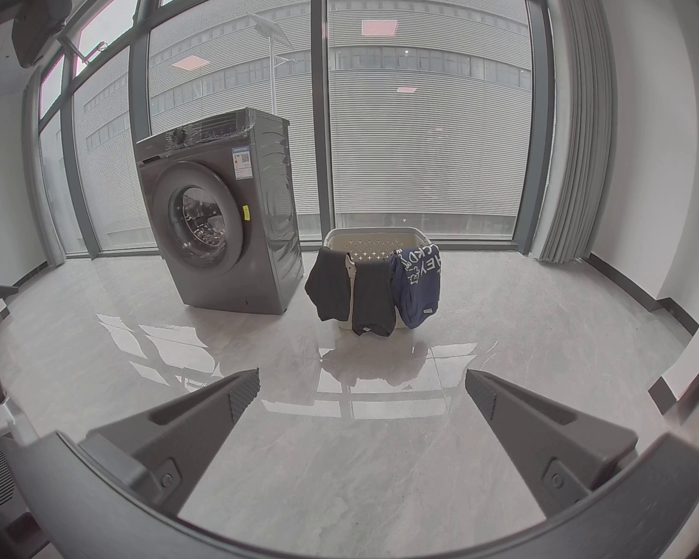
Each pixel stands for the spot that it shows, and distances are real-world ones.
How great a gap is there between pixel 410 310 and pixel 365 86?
1.314m

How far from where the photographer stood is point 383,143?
4.065 ft

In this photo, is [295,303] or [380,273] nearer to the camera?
[380,273]

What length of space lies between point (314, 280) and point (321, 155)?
0.839m

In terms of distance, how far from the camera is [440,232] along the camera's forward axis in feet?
5.070

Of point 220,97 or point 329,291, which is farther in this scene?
point 220,97

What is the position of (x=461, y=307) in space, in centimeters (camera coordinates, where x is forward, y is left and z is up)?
(98.2, -52.9, -13.8)

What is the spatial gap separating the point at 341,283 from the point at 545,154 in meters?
1.586

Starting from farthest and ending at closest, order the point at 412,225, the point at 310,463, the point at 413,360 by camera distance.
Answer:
the point at 412,225
the point at 413,360
the point at 310,463

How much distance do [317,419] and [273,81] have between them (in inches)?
68.12

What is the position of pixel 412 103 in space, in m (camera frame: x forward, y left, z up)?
(1.092, -0.386, 1.074)

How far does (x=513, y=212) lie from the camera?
4.628 feet

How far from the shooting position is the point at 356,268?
0.721 meters

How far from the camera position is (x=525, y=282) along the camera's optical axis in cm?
111.4

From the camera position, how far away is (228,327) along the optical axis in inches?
36.35

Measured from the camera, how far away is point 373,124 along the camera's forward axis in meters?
1.180

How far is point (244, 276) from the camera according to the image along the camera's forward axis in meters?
0.882

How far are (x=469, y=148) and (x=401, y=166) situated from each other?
0.494 m

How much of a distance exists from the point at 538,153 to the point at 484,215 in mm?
605

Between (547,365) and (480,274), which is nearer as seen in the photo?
(547,365)

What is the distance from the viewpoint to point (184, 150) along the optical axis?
61.4 centimetres

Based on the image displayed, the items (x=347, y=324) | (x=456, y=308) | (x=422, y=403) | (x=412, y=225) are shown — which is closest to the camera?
(x=422, y=403)

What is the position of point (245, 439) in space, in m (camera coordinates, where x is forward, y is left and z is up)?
(0.526, 0.294, -0.457)
